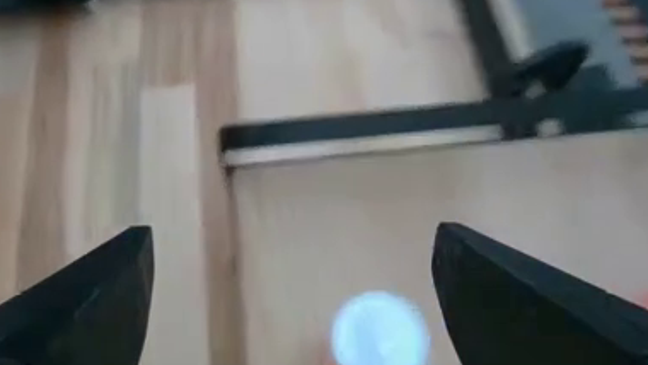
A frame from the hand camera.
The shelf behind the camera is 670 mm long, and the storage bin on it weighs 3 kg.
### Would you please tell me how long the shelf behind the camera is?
670 mm.

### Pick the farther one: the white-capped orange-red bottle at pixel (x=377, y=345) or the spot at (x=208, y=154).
spot at (x=208, y=154)

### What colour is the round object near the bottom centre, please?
The round object is white with a pale blue tint.

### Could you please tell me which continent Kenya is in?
Kenya is in Africa.

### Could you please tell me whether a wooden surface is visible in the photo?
Yes, it is.

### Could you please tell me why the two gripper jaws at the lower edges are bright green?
The gripper jaws are actually black rather than bright green.

